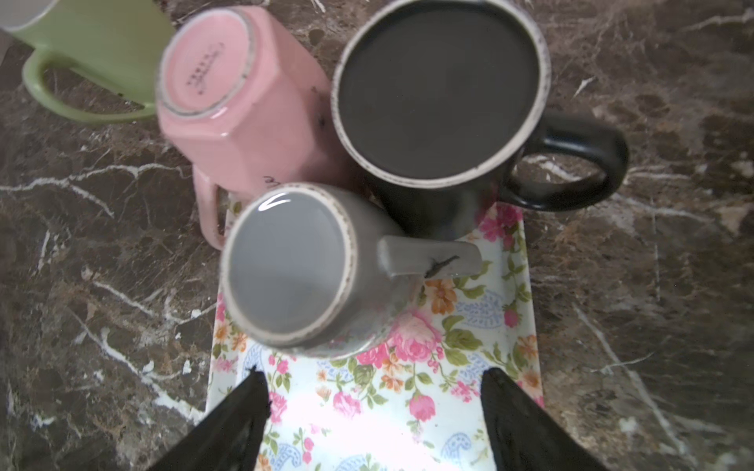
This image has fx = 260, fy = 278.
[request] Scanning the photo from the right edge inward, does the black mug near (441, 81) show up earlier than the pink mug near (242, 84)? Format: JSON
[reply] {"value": "yes"}
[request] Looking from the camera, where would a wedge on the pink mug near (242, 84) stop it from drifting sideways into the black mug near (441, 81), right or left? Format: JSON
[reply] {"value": "right"}
